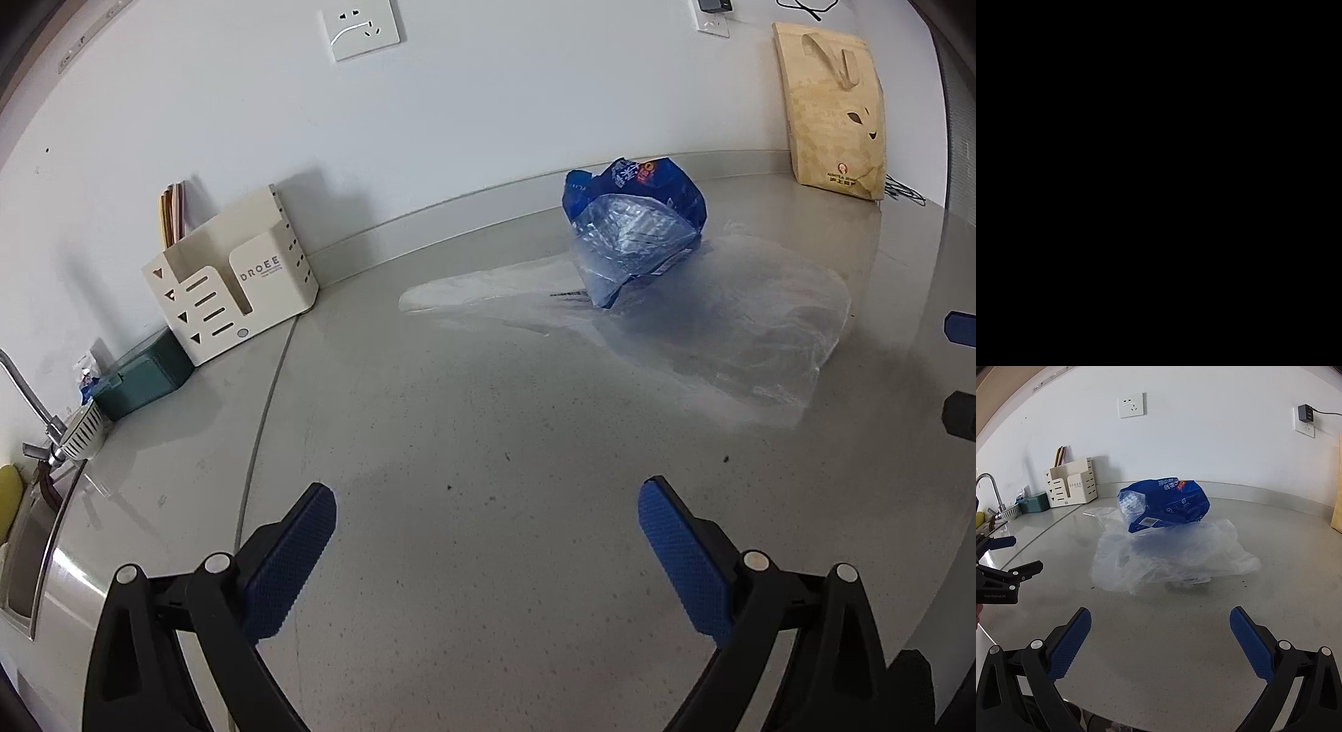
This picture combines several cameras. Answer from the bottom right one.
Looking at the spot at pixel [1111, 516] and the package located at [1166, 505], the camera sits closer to the package located at [1166, 505].
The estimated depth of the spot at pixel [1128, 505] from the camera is 27.6cm.
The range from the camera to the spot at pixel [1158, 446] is 49.9cm.
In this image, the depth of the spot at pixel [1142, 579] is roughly 22.7cm.
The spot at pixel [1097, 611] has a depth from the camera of 18.5cm.
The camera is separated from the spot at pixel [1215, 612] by 17.6cm.
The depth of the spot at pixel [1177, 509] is 31.3cm.
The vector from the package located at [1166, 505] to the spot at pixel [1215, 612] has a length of 20.9cm.
